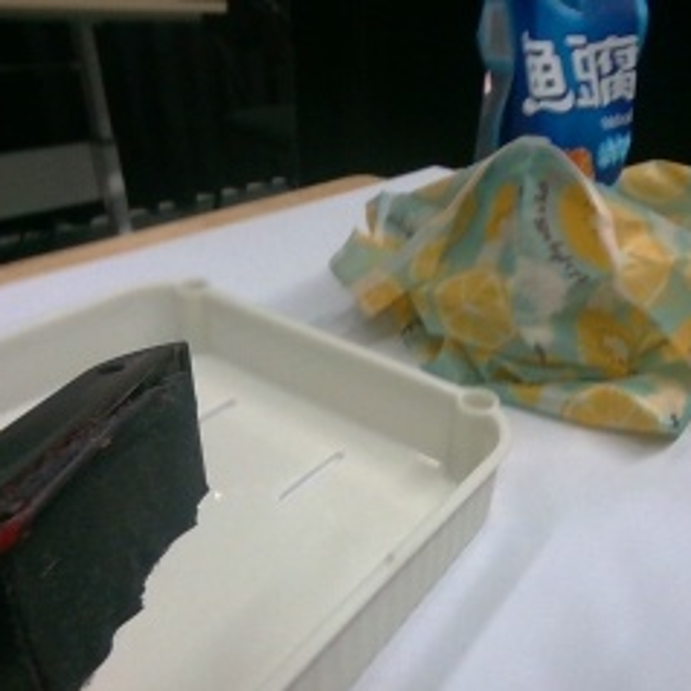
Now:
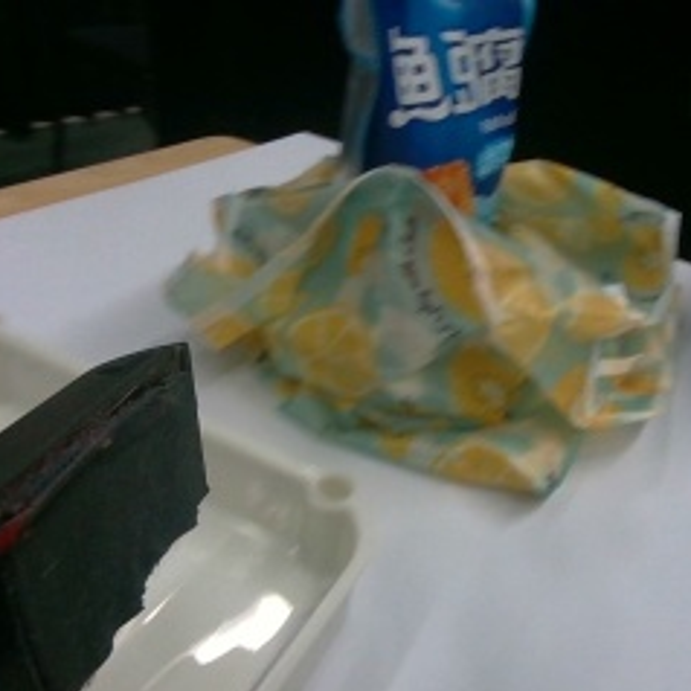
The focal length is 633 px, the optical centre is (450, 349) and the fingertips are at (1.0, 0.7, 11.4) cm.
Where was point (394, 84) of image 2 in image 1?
[526, 78]
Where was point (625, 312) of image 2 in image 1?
out of view
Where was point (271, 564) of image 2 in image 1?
[415, 476]
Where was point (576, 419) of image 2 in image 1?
out of view
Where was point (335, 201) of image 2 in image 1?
[475, 175]
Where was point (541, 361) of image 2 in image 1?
[662, 305]
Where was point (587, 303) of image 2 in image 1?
out of view
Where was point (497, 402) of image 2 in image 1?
[622, 354]
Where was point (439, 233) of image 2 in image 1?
[568, 194]
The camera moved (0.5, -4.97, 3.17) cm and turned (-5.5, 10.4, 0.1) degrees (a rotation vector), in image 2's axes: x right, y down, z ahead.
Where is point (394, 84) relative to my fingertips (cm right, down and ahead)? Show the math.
Match in image 1: (526, 78)
Lens distortion: small
With the camera's turn undone = (526, 78) rotated by (5.5, -10.4, -0.1) degrees = (411, 4)
Shift in y = 4 − 84 = -80 px
Pixels from centre = 4 − 349 = -345 px
Depth = (focal length × move down − pixels from centre × move ahead) / shift = (633 × (-4.97) − (-345) × 3.17) / (-80) = (-3146.01 − (-1093.65)) / (-80) = -2052.36 / (-80) = 25.7 cm
Right of the camera = (x − centre x) × depth / focal length = (394 − 450) × 25.7 / 633 = -2.3 cm
Down from the camera = (y − centre y) × depth / focal length = (84 − 349) × 25.7 / 633 = -10.8 cm
From the fingertips = (right, down, depth) − fingertips = (-2.3, -10.8, 25.7) − (1.0, 0.7, 11.4) = (-3.3, -11.5, 14.3) cm
Between the fingers? no
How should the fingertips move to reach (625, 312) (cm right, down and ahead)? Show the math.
Match in image 1: out of view, so can't triangulate
Depth by eye ≈ 25.3 cm
Right of the camera = (x − centre x) × depth / focal length = (625 − 450) × 25.3 / 633 = 7.0 cm
Down from the camera = (y − centre y) × depth / focal length = (312 − 349) × 25.3 / 633 = -1.5 cm
From the fingertips = (right, down, depth) − fingertips = (7.0, -1.5, 25.3) − (1.0, 0.7, 11.4) = (6.0, -2.2, 13.9) cm
Between the fingers? no
